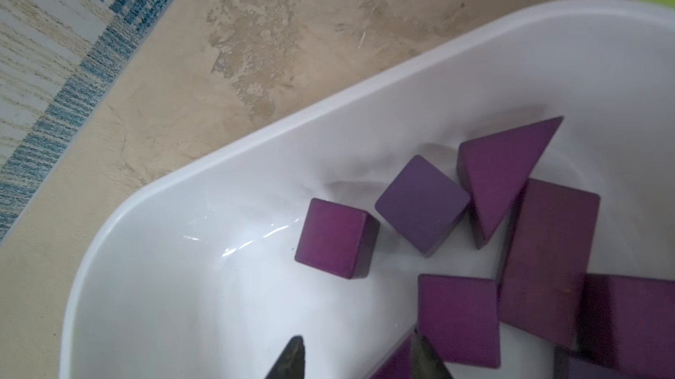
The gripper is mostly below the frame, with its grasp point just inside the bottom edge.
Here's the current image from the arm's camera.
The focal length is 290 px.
Side of the purple brick at column 648, row 323 with respect to the end effector: left or right?
right

Tell me whether the purple brick at column 648, row 323 is above or below the gripper axis in the wrist view, and how far. No need to be exact.
8 mm up

Would a 20 mm advance of the TCP along its approach vector fall short of the purple brick at column 648, row 323?
no

